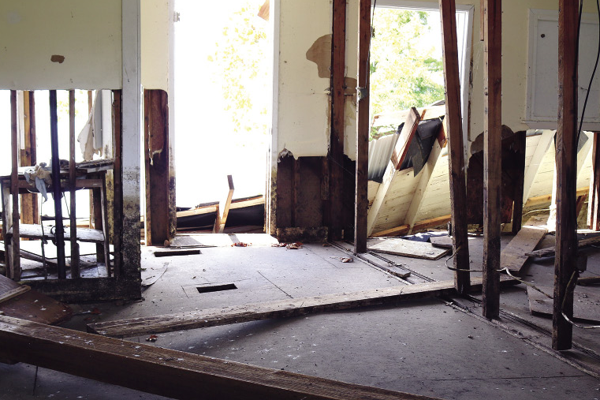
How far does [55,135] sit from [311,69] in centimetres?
341

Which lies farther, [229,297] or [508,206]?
[508,206]

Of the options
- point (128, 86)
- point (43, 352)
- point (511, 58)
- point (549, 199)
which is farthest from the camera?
point (549, 199)

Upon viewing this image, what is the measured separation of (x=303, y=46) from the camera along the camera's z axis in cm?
711

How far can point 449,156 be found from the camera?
4.61 m

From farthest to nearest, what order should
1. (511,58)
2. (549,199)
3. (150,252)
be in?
1. (549,199)
2. (511,58)
3. (150,252)

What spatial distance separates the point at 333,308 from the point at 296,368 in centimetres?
109

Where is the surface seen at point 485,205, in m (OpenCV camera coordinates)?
(1.20, 0.04, 4.16)

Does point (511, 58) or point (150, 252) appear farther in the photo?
point (511, 58)

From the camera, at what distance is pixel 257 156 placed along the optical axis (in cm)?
1307

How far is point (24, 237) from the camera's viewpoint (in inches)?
230

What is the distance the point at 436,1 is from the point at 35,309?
18.3ft

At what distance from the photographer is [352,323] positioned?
4.10 metres

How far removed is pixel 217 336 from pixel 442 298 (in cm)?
183

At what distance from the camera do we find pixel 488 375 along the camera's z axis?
10.6ft

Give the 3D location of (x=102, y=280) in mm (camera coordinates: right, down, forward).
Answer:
(-1428, 582, 4610)

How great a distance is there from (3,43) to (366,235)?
3.69 meters

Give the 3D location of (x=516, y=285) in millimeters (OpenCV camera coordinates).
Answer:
(1774, 704, 5212)

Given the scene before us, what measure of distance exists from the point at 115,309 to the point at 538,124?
18.9ft

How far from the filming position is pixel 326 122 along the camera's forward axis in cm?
724

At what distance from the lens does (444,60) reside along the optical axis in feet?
15.3

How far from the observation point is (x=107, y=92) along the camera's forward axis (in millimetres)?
6254
